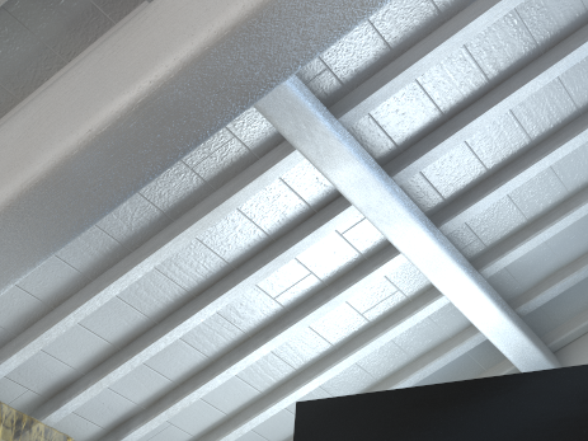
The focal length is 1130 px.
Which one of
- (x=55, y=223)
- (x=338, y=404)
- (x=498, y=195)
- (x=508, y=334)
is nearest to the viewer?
(x=55, y=223)

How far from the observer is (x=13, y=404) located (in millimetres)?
4723

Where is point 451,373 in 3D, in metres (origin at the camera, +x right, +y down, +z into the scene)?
(0.78, 0.76, 5.65)

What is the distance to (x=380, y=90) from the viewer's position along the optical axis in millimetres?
4050

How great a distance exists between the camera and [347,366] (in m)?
5.21

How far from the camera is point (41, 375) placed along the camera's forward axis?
4.65 m

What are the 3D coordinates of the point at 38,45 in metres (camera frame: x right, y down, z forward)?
(-0.80, -0.55, 3.51)

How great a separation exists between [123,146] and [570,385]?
1.68 meters

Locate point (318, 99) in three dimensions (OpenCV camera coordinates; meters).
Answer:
(0.08, -0.41, 3.94)

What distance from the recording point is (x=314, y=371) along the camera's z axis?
5203mm

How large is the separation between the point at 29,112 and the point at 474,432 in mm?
1819

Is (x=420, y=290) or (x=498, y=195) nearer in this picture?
(x=498, y=195)

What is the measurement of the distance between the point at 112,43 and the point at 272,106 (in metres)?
0.66

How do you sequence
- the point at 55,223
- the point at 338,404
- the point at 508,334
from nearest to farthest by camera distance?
the point at 55,223
the point at 338,404
the point at 508,334

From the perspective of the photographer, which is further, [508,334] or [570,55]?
[508,334]

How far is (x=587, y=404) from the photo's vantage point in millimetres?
3692

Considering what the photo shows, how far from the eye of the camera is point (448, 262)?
4554 millimetres

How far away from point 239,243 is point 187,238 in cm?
29

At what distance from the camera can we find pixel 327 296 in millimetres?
4819

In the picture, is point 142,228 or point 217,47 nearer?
point 217,47

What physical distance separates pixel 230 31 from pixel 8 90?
0.96m

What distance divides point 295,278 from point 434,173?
2.37 ft

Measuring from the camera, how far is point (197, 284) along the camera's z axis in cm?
456
